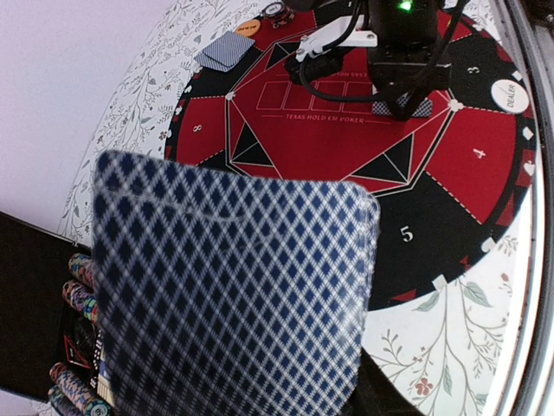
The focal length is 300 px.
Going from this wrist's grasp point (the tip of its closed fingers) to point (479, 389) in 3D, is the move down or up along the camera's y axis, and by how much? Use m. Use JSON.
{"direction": "down", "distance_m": 0.111}

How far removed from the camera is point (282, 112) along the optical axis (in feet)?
1.144

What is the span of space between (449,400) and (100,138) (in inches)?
26.27

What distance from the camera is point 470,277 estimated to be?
0.218 metres

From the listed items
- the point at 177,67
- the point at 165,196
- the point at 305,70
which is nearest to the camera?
the point at 165,196

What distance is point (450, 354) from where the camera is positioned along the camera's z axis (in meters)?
0.203

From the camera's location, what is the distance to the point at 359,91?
318mm

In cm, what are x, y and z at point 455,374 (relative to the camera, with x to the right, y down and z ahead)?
(15.8, 14.9, 19.5)

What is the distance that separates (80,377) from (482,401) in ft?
1.654

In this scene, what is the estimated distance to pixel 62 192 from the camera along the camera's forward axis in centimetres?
49.1

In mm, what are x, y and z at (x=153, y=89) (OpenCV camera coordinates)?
(-222, -210, 484)

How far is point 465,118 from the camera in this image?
26.0 cm

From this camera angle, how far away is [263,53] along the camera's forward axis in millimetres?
400

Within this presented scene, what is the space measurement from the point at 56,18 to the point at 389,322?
71.3 centimetres

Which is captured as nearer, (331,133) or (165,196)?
(165,196)

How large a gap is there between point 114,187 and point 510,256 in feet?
0.968

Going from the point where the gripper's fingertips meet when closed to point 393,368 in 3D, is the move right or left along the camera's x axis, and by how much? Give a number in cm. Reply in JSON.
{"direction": "right", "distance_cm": 10.5}

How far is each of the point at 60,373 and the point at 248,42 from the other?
23.51 inches

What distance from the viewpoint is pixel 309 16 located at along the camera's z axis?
395mm

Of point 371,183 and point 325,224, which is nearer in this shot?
point 325,224

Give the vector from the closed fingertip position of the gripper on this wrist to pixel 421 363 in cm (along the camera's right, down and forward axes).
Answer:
(12.9, 8.7, 11.7)

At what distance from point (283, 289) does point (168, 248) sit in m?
0.026

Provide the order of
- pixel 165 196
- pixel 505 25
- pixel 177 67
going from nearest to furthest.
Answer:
pixel 165 196
pixel 505 25
pixel 177 67

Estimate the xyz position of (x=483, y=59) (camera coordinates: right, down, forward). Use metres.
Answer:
(0.255, -0.176, 0.268)

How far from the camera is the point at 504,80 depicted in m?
0.249

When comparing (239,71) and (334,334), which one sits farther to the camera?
(239,71)

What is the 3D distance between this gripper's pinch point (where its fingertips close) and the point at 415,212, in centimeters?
21.2
